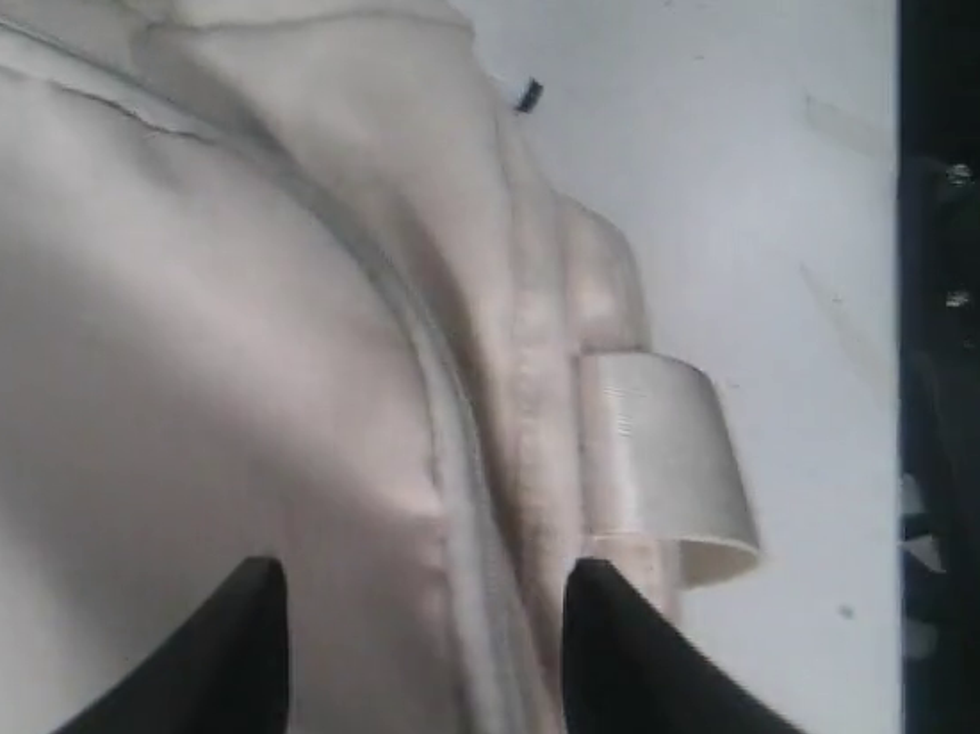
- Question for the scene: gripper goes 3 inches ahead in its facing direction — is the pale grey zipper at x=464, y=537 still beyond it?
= no
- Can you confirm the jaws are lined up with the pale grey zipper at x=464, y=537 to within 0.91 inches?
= yes
